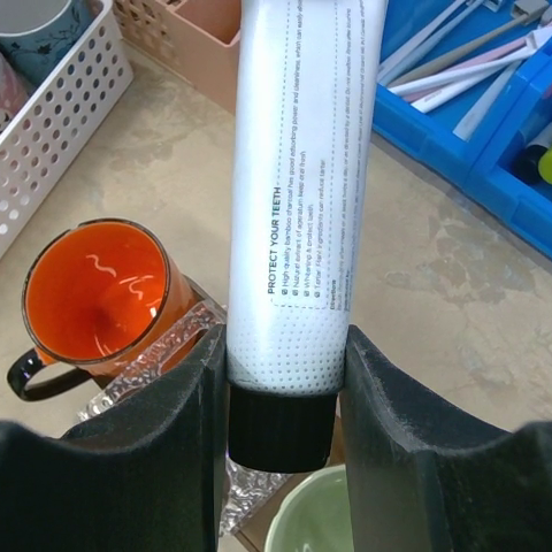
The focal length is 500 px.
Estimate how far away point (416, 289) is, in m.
0.39
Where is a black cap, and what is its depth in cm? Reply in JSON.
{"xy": [280, 426], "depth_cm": 12.4}
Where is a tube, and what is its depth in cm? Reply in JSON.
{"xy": [311, 40], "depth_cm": 12.3}
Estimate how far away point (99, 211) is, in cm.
43.6
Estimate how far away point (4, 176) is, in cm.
38.8
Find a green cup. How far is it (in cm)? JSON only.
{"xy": [311, 523], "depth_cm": 31.6}
